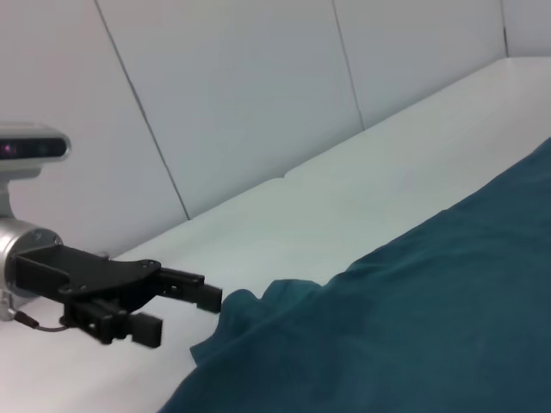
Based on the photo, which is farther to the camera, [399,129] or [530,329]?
[399,129]

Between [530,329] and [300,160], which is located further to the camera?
[300,160]

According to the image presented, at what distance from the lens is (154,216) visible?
2.899 feet

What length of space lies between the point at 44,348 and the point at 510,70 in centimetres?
94.8

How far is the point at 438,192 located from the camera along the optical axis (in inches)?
26.78

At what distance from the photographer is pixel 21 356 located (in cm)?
66.0

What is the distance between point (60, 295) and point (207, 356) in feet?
0.580

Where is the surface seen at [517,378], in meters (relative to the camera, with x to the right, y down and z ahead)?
(0.170, 0.122, 0.378)

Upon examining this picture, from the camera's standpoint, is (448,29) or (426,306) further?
(448,29)

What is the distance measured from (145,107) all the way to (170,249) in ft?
0.753

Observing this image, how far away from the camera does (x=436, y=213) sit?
24.97 inches

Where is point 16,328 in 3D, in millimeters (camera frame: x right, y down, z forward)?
(-368, 167, 737)

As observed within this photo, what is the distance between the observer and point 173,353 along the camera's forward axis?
553 millimetres

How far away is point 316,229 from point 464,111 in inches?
15.85

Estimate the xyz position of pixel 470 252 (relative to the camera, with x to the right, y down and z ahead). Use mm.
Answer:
(194, 44, 534)

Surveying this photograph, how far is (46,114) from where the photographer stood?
2.507 feet

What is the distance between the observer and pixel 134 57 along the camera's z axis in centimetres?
79.7

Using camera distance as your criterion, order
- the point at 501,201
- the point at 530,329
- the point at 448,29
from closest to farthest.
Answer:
the point at 530,329, the point at 501,201, the point at 448,29

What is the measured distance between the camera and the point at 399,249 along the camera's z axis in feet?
1.900

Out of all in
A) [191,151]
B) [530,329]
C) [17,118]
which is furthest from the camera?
[191,151]

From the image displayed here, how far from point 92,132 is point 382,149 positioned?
18.45 inches

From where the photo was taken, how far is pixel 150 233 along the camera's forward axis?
886 mm

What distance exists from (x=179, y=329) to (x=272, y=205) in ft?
0.960
